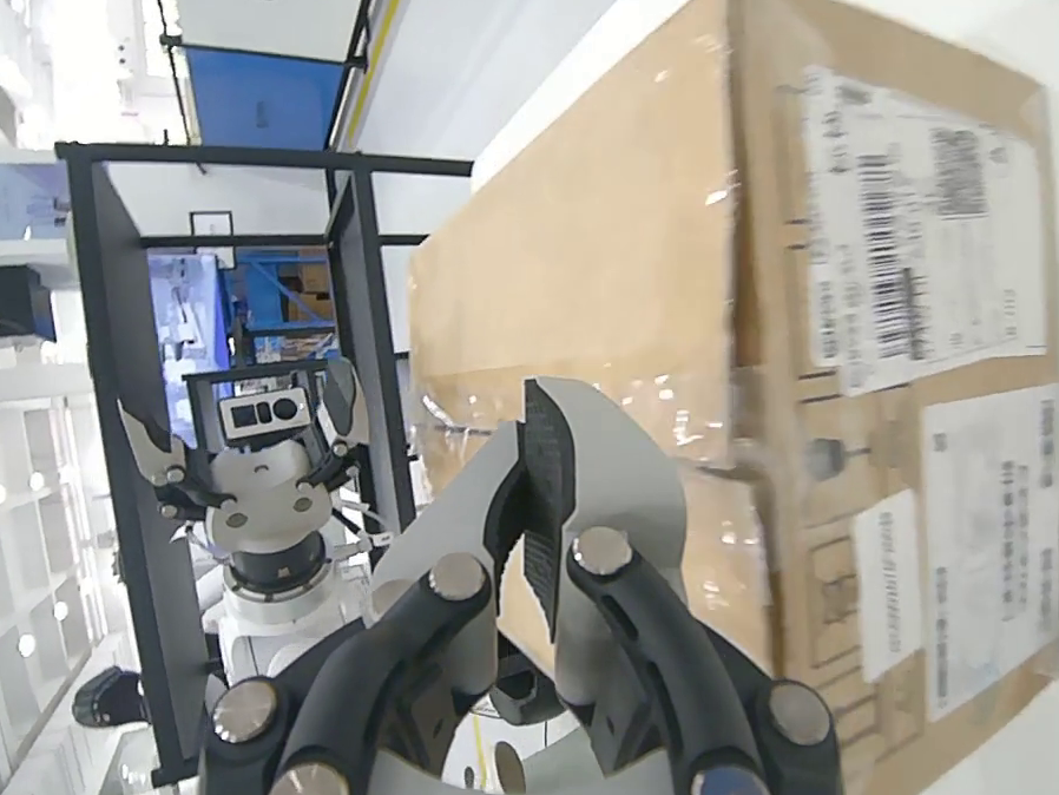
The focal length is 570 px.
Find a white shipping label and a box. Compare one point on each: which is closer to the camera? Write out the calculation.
White shipping label: at (927, 243), depth ≈ 17.3 cm
Box: at (785, 230), depth ≈ 14.5 cm
Compare the depths: 14.5 < 17.3
Closer: box
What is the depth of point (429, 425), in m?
0.384
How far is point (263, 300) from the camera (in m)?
3.200
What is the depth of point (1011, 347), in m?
0.199
